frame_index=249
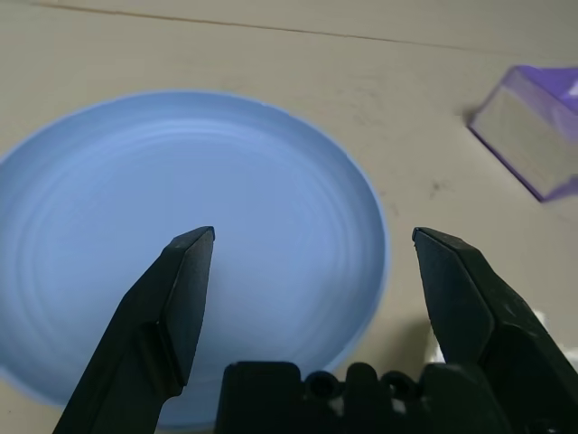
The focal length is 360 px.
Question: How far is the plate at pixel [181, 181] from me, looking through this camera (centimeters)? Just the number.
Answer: 21.6

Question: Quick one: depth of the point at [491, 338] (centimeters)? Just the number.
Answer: 7.9

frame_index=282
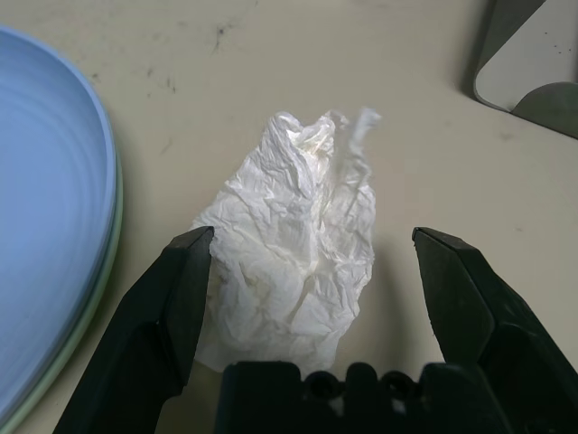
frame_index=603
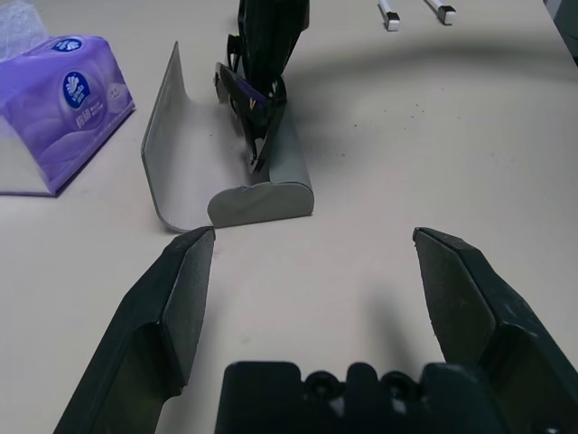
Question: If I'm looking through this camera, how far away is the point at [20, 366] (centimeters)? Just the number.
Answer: 15.2

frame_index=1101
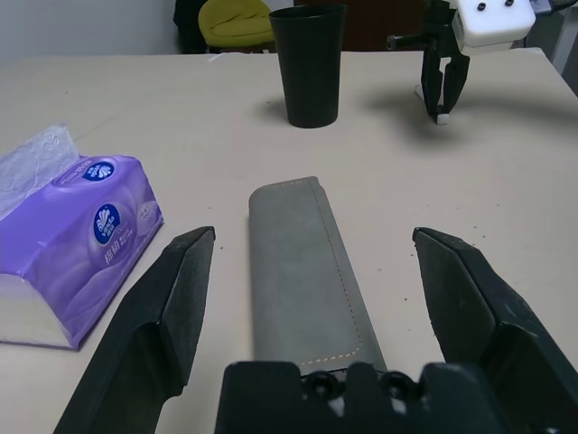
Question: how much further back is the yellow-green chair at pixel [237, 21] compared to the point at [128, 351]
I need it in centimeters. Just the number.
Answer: 182.7

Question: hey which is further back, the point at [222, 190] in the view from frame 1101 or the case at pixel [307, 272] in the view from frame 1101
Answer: point at [222, 190] in the view from frame 1101

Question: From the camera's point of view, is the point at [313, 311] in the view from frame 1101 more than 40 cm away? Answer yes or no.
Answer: no

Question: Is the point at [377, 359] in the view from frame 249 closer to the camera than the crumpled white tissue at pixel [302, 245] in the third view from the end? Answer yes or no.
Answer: no

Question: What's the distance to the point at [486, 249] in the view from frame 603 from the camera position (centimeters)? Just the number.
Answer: 17.7

